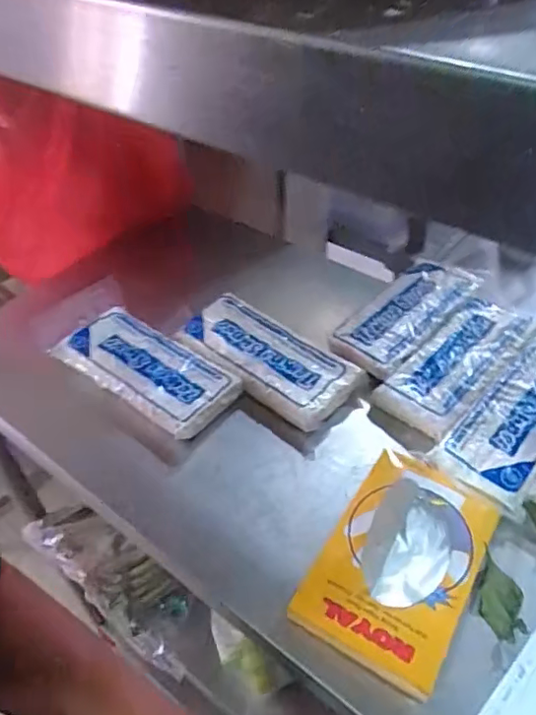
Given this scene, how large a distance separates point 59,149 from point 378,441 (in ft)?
2.081

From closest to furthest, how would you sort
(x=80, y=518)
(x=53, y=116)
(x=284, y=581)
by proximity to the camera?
(x=284, y=581) < (x=53, y=116) < (x=80, y=518)

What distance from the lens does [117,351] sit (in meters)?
0.652

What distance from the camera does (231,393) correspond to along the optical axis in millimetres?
625

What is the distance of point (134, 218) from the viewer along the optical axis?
0.963m

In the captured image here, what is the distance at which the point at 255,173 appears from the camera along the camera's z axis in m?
0.658

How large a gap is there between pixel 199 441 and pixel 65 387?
18.1 cm

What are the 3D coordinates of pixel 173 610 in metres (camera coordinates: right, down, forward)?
(-0.153, 0.410, 0.919)

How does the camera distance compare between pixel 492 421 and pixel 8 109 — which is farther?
pixel 8 109

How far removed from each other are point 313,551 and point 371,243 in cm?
80.0

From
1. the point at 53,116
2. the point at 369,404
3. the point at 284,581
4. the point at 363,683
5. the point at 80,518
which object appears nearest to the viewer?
the point at 363,683

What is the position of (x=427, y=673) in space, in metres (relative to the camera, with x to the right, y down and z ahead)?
(0.118, 0.235, 0.422)

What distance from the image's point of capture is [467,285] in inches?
28.56

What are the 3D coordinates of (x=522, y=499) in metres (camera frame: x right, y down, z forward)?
(0.234, 0.131, 0.521)

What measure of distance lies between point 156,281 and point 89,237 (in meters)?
0.159

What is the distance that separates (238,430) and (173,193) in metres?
0.393

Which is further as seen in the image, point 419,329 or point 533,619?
point 419,329

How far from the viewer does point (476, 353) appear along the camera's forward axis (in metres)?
0.635

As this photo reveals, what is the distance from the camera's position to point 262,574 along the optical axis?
19.65 inches

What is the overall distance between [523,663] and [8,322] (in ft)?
2.175

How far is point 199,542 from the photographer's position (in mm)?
534

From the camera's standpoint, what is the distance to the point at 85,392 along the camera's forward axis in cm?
65.5

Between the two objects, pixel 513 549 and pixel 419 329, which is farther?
pixel 419 329
